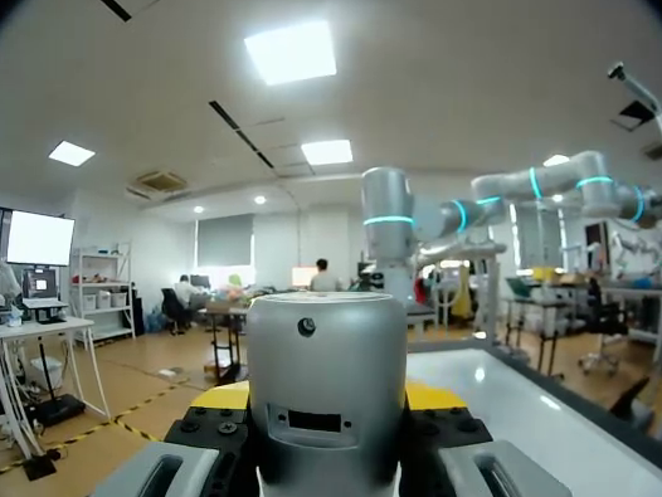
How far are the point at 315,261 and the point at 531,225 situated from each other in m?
4.33

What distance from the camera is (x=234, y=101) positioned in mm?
2140

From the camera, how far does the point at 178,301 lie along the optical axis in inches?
180.34

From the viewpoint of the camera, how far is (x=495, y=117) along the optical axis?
229.3 cm

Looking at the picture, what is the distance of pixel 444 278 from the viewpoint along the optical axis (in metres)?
4.72

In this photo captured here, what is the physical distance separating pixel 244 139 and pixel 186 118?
78.5 centimetres

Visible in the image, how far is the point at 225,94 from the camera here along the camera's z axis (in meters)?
2.02

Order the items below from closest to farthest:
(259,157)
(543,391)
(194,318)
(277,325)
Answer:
(277,325) → (543,391) → (259,157) → (194,318)

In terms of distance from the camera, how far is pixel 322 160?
3576 mm

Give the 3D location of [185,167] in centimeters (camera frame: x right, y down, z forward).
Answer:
(-207.7, -119.4, 330.9)

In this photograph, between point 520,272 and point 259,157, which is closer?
point 259,157

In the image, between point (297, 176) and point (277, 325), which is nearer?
point (277, 325)

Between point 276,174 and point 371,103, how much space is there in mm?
2100

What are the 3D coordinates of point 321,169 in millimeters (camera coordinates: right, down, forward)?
(-143, -1207, 3928)

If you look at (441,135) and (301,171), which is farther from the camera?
(301,171)

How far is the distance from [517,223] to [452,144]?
266.4 centimetres

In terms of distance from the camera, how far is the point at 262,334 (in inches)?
2.84

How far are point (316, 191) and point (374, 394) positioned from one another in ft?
15.32

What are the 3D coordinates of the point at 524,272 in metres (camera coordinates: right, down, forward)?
(3.709, 0.383, 4.137)

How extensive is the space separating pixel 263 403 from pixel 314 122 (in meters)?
2.99

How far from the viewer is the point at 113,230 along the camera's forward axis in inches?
144.36

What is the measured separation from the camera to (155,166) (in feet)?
10.07

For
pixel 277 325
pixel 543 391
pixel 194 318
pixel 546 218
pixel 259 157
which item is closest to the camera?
pixel 277 325
